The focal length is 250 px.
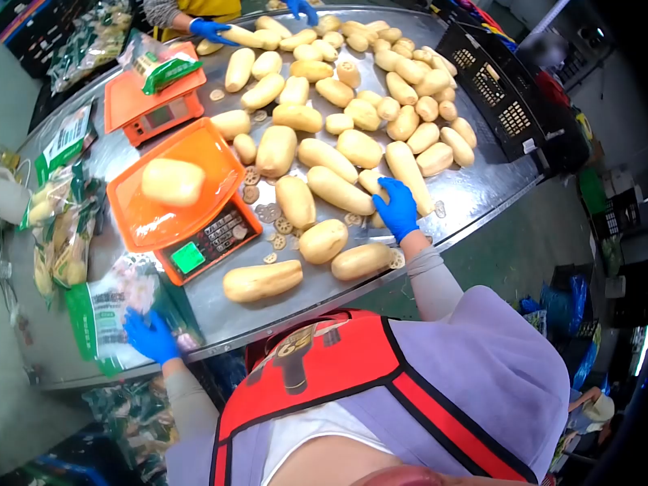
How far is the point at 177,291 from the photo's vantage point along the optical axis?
47.4 cm

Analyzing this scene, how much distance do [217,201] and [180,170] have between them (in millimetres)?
100

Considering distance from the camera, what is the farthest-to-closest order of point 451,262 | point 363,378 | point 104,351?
1. point 451,262
2. point 104,351
3. point 363,378

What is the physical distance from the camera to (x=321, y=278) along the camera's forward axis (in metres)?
0.561

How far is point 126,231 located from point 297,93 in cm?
53.3

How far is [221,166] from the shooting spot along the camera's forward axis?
0.440 m

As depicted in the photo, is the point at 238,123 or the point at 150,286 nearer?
the point at 150,286

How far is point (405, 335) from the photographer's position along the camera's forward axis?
24.4 cm

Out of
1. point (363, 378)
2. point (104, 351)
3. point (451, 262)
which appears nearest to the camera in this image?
point (363, 378)

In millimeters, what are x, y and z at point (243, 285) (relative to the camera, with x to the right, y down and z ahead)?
(-159, 84, 472)

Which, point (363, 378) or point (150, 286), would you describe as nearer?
point (363, 378)

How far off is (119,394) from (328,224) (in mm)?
734

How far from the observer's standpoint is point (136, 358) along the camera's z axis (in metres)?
0.417

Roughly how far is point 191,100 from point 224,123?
5.12 inches

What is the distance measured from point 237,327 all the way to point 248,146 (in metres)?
0.420

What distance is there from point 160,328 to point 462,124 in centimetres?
98.3

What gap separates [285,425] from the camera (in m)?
0.194

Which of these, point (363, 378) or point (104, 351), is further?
point (104, 351)

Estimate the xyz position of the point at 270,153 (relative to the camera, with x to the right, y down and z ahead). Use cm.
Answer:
(-11.5, -20.0, 52.3)

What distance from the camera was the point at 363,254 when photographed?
52.6cm

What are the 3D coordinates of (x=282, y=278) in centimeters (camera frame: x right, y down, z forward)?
(-8.3, 7.0, 49.1)

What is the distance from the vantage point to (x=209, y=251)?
48.4cm

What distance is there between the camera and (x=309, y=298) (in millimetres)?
553
